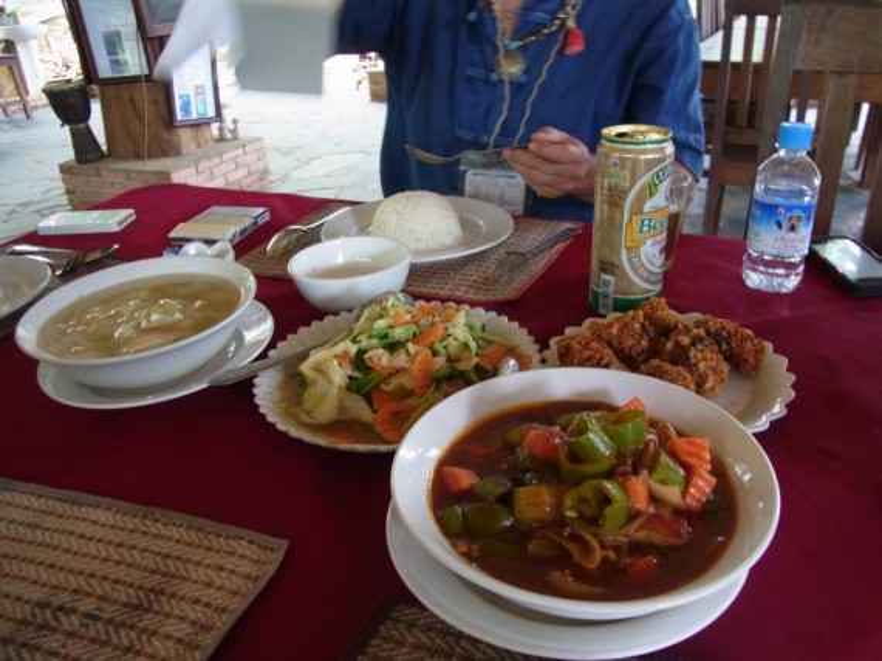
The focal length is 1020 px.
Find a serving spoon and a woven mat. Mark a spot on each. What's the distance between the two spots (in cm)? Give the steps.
Serving spoon: at (291, 355), depth ≈ 82.3 cm
Woven mat: at (446, 271), depth ≈ 106.0 cm
Difference in the image plane ≈ 15.0 cm
Depth difference = 106.0 − 82.3 = 23.7 cm
Distance = √(difference in the image plane² + depth difference²) = √(15.0² + 23.7²) = 28.0 cm
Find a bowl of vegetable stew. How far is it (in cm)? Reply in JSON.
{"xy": [587, 493], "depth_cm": 60.2}
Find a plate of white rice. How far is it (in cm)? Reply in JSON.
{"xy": [426, 223], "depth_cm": 109.1}
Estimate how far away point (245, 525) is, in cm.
69.0
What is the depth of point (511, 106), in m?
1.276
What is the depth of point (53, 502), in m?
0.712
